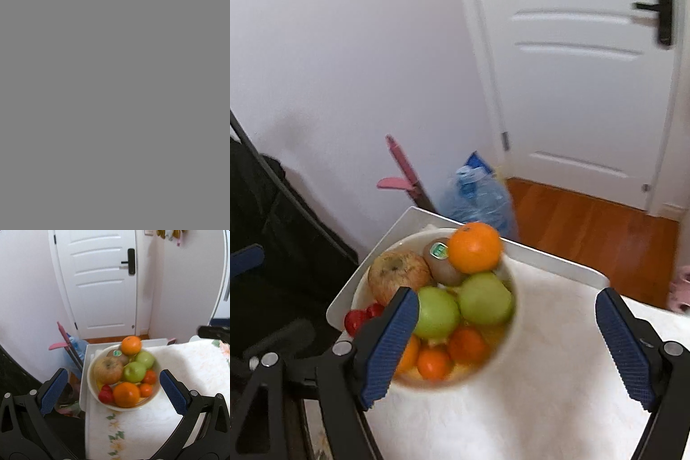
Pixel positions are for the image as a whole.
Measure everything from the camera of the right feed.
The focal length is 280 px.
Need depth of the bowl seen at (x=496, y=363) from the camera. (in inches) 9.0
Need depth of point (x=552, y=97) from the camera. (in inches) 39.3
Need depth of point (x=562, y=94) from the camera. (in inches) 37.7
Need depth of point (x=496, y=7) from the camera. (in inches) 31.5
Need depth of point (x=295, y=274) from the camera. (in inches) 19.9
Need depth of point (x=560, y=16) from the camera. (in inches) 27.7
